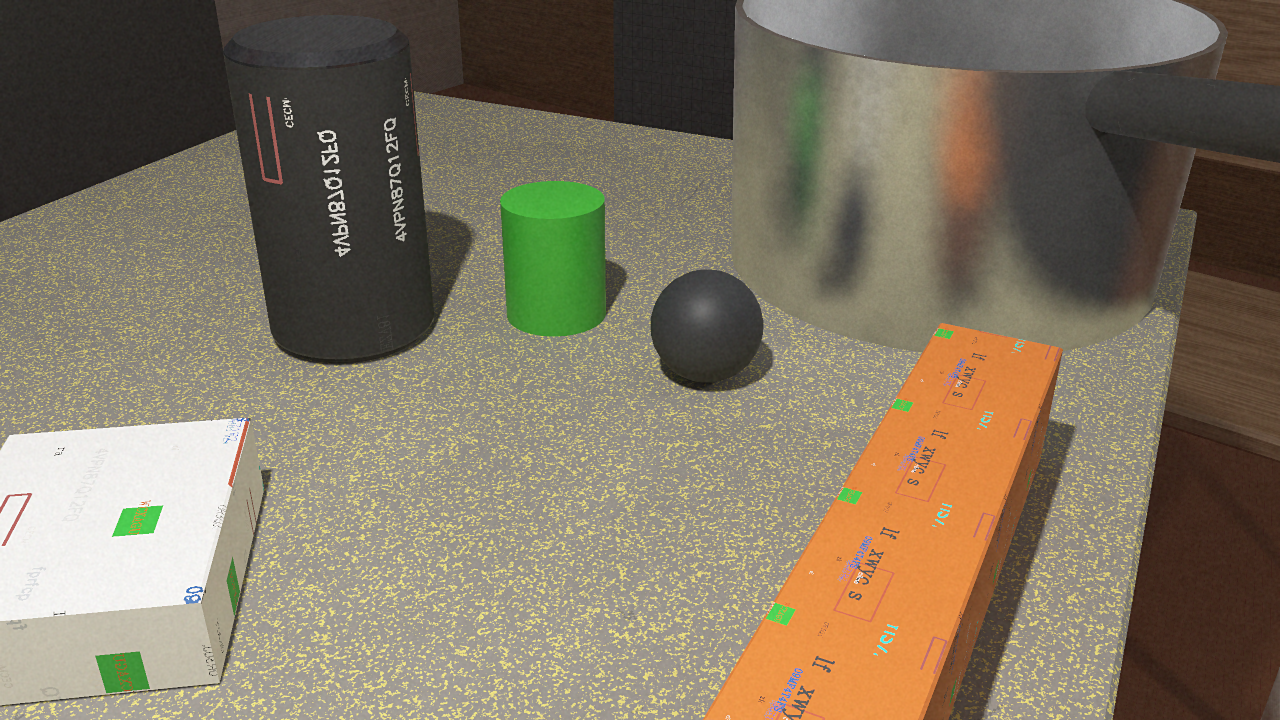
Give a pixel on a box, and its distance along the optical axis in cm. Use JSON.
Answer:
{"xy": [123, 556], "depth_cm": 30.5}

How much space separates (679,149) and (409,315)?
0.904ft

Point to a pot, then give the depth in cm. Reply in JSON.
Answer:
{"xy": [974, 159], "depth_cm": 42.3}

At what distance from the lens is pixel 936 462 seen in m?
0.318

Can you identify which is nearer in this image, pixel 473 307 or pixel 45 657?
pixel 45 657

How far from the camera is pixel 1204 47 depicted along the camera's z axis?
19.01 inches

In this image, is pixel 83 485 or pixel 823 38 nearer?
pixel 83 485

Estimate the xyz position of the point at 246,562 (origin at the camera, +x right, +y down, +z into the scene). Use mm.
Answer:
(-118, 61, 346)

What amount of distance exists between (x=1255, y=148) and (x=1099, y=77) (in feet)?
0.251

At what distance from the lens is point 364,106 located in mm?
410

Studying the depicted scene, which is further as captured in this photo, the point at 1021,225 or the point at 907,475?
the point at 1021,225

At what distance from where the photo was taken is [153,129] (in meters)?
0.822

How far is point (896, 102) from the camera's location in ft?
1.385

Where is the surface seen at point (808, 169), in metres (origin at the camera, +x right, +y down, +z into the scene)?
(0.067, -0.075, 0.458)

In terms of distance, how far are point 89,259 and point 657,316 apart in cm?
29.0

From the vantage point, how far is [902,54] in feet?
1.956

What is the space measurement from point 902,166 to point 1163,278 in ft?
0.573

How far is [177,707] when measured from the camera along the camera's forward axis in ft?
0.976

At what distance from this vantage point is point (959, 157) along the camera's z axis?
0.423 m
